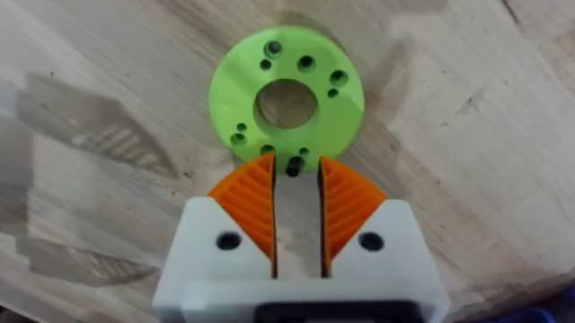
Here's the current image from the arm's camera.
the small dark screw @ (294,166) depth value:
197 mm
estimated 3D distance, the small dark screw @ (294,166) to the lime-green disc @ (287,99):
42 mm
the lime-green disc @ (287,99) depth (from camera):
202 mm
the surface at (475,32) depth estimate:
183 mm
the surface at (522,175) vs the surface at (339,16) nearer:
The surface at (339,16)
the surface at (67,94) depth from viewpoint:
203 mm
